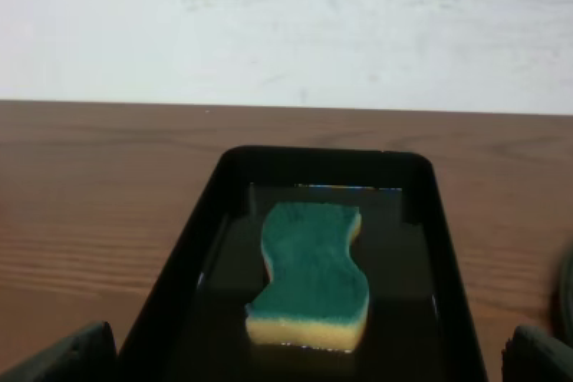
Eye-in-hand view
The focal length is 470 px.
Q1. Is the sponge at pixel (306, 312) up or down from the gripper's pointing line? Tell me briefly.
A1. It's down.

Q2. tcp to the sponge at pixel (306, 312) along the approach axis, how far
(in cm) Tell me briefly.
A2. Looks like 14.3 centimetres.

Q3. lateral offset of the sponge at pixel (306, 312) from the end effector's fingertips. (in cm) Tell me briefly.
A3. 0.3 centimetres to the left, roughly.

